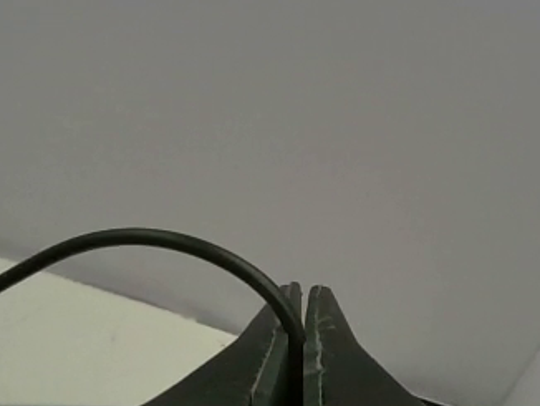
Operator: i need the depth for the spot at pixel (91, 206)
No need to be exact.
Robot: That's 79 centimeters.
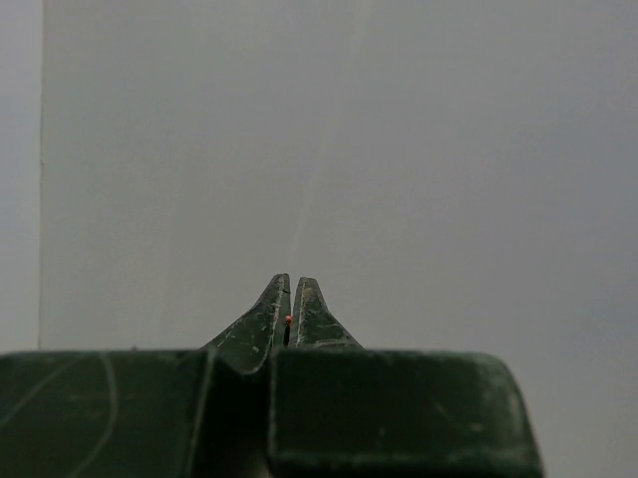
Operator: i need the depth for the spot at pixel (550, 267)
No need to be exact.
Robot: That's 60 centimeters.
